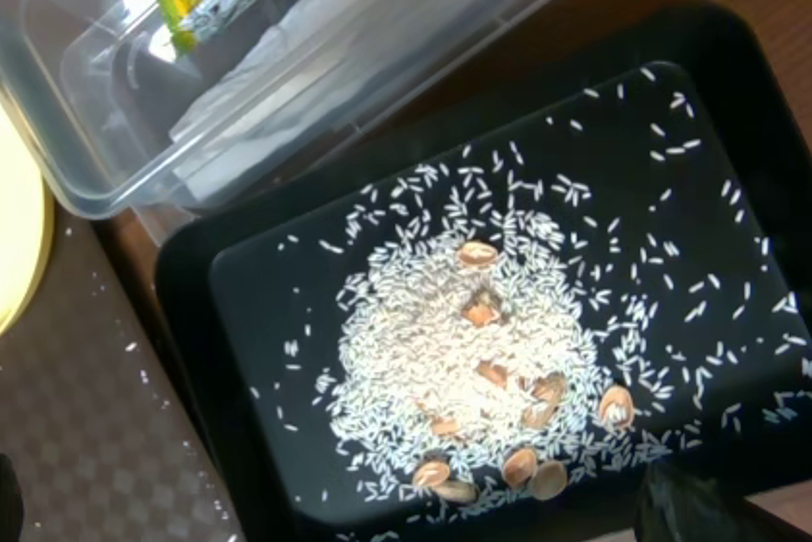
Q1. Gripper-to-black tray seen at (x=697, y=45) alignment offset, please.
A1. 158 mm to the right and 54 mm up

